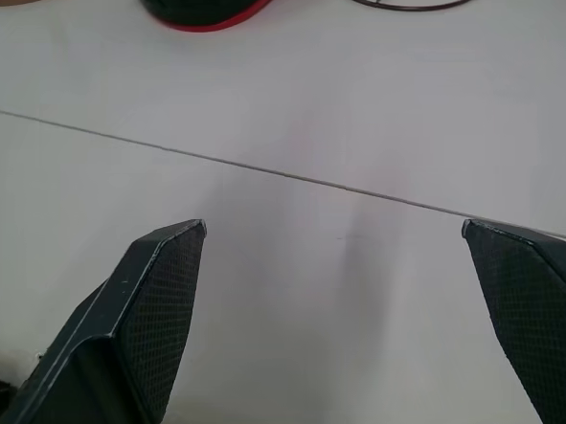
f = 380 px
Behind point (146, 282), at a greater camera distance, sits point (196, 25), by 25.2 centimetres.
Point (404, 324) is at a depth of 16.8 centimetres.
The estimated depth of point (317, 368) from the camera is 15.8 centimetres.
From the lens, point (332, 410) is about 14.9 centimetres away.
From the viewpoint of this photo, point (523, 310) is 7.6 centimetres away.
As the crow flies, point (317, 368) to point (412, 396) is 3.8 centimetres.
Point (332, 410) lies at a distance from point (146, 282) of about 11.5 centimetres.
